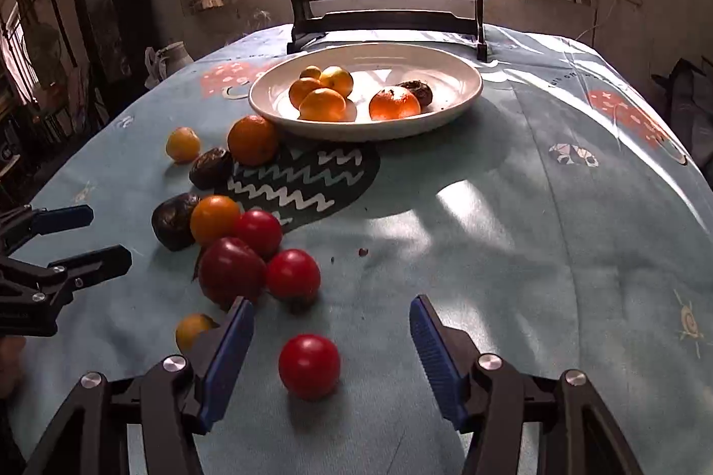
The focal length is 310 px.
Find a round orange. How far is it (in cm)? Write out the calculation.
Location: (252, 137)
Opposite edges: (230, 151), (276, 129)
Size in the image = √((276 - 230)² + (151 - 129)²) = 51 px
Physical size ≈ 4.5 cm
Distance from the camera = focal length · physical size / size in the image = 310 · 4.5 / 51 = 27.4 cm
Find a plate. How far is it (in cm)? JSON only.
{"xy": [376, 67], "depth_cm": 39.2}
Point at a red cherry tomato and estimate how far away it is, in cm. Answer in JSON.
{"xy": [308, 359], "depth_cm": 12.5}
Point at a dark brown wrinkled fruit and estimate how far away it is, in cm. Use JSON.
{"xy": [170, 218], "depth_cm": 21.1}
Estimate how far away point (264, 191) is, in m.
0.251
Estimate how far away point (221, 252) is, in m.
0.160
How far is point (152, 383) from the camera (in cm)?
6.3
